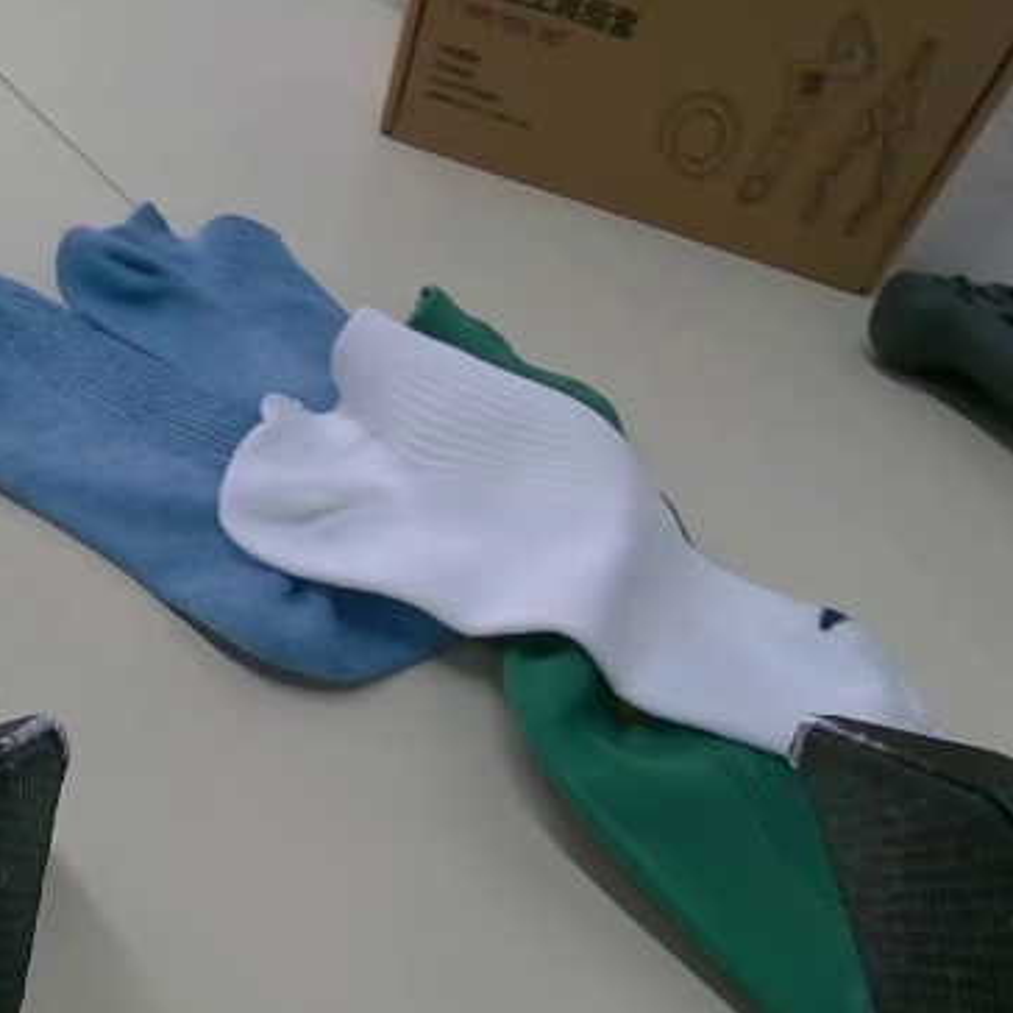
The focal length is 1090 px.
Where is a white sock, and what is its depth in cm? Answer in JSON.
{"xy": [463, 491], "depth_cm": 28.2}
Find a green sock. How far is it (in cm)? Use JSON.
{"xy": [702, 816], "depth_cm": 23.5}
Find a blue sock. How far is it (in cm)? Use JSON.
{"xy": [48, 407], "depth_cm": 29.7}
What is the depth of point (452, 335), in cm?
35.9
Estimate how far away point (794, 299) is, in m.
0.51
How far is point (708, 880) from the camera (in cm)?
22.6
